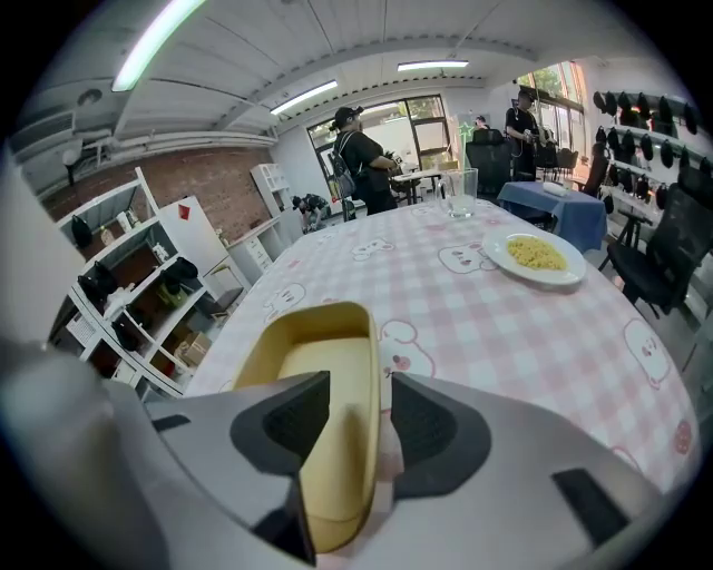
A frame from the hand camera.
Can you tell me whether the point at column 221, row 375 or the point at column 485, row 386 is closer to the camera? In the comparison between the point at column 221, row 375 and the point at column 485, row 386, the closer to the camera is the point at column 485, row 386.
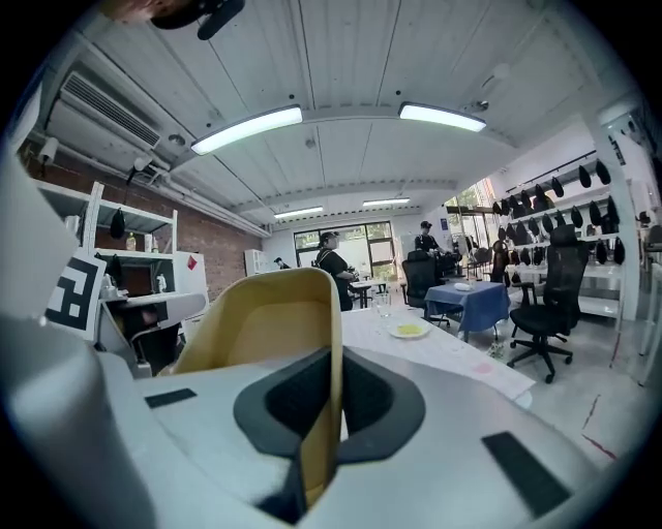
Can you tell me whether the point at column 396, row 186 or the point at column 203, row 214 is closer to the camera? In the comparison between the point at column 396, row 186 and the point at column 203, row 214, the closer to the camera is the point at column 203, row 214.
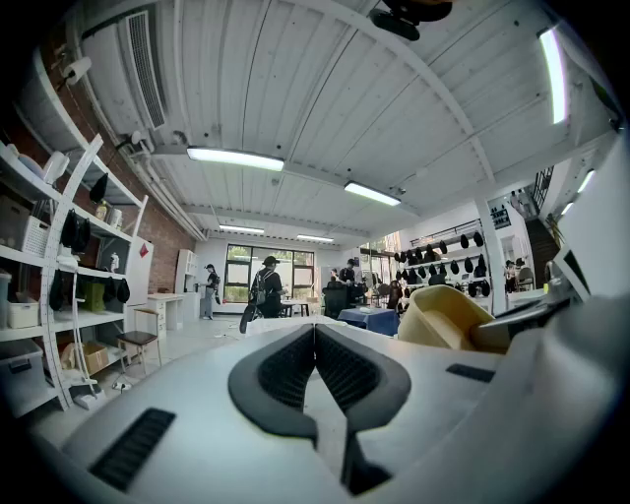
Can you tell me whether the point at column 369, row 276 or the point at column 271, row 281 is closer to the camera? In the comparison between the point at column 369, row 276 and the point at column 271, row 281, the closer to the camera is the point at column 271, row 281.
